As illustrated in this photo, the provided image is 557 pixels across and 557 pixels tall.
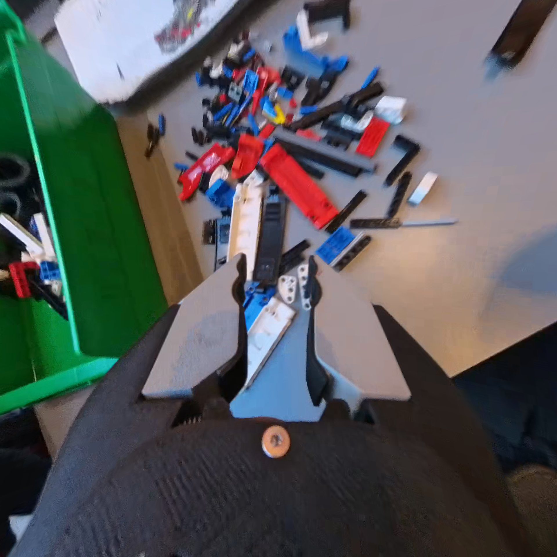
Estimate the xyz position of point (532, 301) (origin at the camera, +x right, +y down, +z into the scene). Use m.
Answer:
(0.190, 0.017, 0.174)

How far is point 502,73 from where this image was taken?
192 mm

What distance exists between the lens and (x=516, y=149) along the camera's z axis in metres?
0.185

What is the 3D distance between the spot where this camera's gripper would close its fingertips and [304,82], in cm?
19.3

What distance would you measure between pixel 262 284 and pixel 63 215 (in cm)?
14.9

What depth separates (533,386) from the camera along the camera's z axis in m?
0.262

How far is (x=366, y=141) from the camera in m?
0.206

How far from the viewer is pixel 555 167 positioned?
0.178 meters

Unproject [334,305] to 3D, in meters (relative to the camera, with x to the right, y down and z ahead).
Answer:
(0.022, 0.011, 0.094)

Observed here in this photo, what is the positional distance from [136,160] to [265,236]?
18.2 cm

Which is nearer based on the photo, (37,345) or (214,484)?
(214,484)

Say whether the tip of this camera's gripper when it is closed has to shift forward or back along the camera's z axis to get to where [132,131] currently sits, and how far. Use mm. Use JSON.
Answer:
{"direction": "forward", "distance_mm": 118}

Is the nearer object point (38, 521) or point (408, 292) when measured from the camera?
point (38, 521)

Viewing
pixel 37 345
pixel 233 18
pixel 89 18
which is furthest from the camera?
pixel 89 18

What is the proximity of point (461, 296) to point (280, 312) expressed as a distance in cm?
14.6

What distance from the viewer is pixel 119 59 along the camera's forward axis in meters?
0.269

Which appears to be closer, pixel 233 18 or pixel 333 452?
pixel 333 452

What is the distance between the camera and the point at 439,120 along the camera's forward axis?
20.0 cm

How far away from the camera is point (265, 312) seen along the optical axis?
0.691ft

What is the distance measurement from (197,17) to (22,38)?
152 mm

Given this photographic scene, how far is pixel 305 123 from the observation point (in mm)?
218

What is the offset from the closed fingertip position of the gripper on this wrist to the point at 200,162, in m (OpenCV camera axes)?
(-0.079, -0.103, 0.084)

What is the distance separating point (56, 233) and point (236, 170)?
151 millimetres

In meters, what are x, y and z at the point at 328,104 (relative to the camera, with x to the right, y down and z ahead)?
(0.048, -0.166, 0.223)

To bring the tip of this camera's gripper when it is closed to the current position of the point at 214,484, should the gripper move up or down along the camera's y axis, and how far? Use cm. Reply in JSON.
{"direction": "down", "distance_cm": 5.4}

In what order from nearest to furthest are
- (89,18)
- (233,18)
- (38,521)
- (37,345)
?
(38,521)
(233,18)
(37,345)
(89,18)

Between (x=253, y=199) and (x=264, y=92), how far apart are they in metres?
0.112
